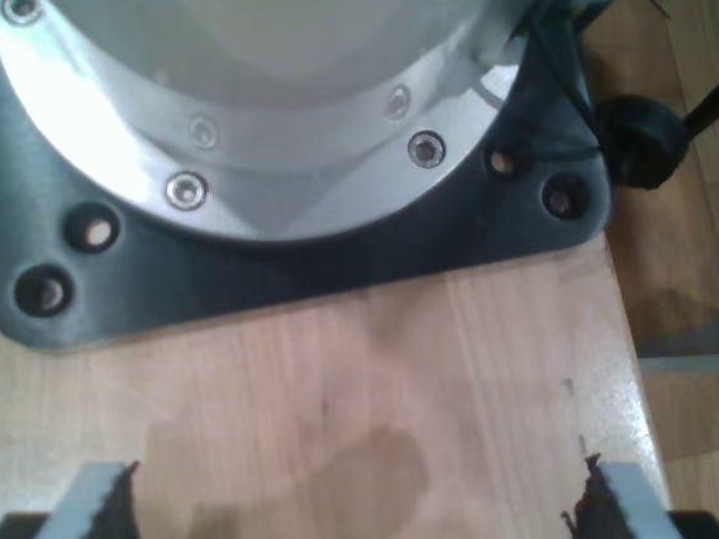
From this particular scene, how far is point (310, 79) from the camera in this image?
0.307 ft

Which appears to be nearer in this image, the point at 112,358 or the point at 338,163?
the point at 338,163

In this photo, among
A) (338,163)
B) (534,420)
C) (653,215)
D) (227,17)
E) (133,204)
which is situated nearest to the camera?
(227,17)

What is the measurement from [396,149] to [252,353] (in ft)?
0.223

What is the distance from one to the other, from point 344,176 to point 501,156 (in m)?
0.048

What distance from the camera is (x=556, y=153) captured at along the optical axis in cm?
19.2

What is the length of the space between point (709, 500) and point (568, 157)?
0.939 metres

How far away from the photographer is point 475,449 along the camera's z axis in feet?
0.606

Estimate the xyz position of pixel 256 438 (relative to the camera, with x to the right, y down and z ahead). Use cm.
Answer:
(-2.4, 3.9, 18.0)

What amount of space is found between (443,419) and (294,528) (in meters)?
0.043

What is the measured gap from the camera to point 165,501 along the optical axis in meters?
0.176

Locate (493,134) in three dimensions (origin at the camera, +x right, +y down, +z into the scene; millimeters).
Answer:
(30, -30, 174)

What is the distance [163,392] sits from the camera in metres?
0.179

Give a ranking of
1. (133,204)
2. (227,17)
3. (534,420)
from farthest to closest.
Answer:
(534,420) > (133,204) > (227,17)

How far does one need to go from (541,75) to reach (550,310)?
0.186 ft

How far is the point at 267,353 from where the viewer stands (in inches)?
7.18

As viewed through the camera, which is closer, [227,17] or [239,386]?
[227,17]

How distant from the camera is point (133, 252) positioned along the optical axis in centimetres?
17.2

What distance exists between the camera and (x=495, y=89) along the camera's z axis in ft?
0.549

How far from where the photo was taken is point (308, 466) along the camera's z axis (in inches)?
7.10

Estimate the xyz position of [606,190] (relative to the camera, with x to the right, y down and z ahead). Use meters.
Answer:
(0.062, -0.020, 0.192)

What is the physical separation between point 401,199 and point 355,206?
1.2cm

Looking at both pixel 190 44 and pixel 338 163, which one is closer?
pixel 190 44
